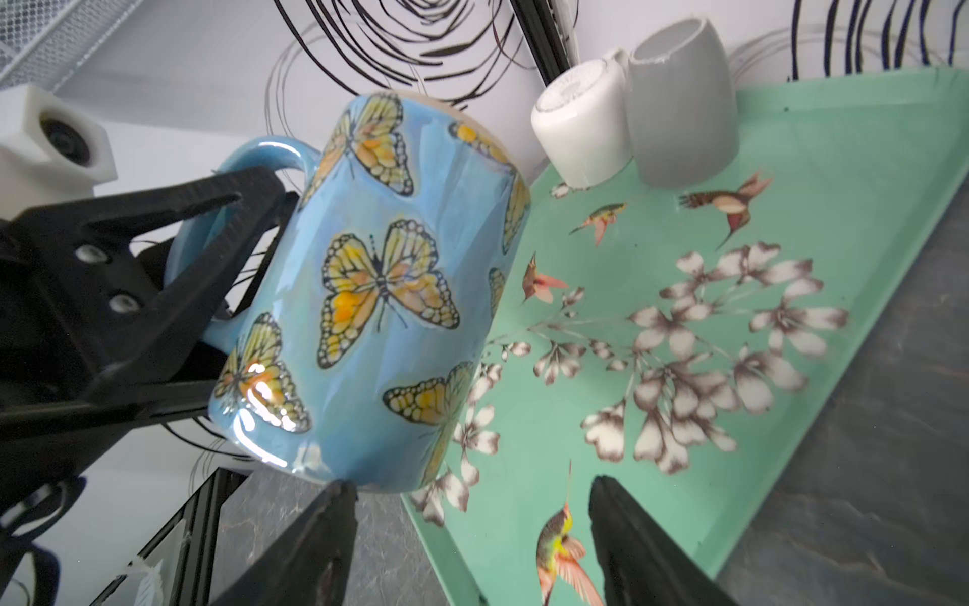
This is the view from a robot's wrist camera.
Prompt: To open up the sideways distance to the handle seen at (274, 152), should the arm shift right or left as seen by the wrist camera?
Response: Right

Prompt: If someone viewed this photo upside down, would the handle look higher than the mug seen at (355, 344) to them?
Response: No

Prompt: Judging by the camera image, is 'the gripper is not to the left of the handle' false or true?
Response: True

